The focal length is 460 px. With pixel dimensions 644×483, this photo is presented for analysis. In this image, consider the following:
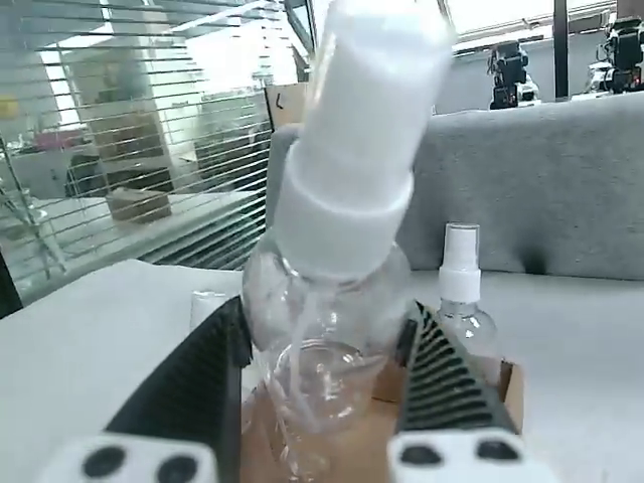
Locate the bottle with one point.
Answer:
(323, 332)

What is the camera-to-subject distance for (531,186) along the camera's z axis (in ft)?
1.40

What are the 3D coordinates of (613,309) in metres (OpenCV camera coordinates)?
(0.258, 0.064, 0.399)

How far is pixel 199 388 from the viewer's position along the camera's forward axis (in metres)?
0.09

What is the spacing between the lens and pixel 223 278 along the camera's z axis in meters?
0.62

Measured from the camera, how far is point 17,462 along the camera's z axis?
0.35 metres

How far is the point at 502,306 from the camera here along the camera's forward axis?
436 millimetres

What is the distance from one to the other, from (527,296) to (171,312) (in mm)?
395

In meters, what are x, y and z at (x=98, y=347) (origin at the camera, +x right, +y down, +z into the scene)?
(-0.239, 0.123, 0.504)

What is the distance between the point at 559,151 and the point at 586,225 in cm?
7.3

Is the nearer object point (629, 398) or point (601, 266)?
point (629, 398)

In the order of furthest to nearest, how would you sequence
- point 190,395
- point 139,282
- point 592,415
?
point 139,282, point 592,415, point 190,395

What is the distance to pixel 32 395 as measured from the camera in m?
0.44

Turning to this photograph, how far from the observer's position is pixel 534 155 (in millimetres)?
417

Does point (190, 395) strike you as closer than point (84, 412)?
Yes

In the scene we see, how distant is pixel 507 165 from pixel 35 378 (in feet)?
1.68

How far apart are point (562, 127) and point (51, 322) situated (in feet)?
2.05

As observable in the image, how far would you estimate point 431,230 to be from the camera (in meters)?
0.49
